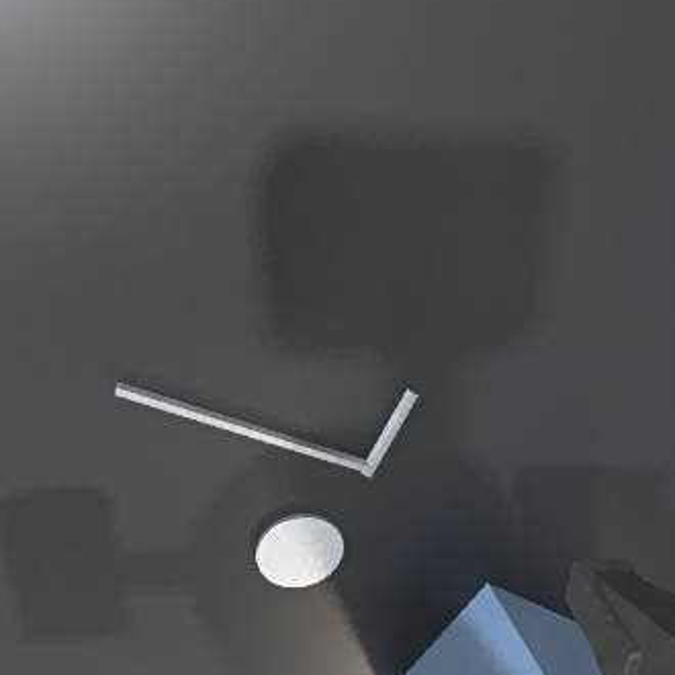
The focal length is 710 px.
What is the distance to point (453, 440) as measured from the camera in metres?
0.178

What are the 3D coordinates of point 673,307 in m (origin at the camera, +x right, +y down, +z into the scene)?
(0.080, -0.007, 0.178)

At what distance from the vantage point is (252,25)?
13.1 cm

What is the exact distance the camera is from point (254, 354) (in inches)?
6.16

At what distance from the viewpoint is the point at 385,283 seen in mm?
157

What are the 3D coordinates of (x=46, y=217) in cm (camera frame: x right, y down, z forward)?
(-5.6, -2.3, 13.5)

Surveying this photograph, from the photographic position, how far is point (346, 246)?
5.98 inches

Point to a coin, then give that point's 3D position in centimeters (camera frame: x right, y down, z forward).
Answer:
[299, 551], at (-1.0, 5.5, 17.9)

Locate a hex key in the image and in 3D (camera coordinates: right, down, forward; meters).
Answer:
[277, 436], at (-0.014, 0.023, 0.163)

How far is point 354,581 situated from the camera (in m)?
0.190

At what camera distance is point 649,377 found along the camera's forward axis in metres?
0.185

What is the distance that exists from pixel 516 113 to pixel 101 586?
0.144 metres

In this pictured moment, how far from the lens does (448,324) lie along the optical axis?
0.542 ft
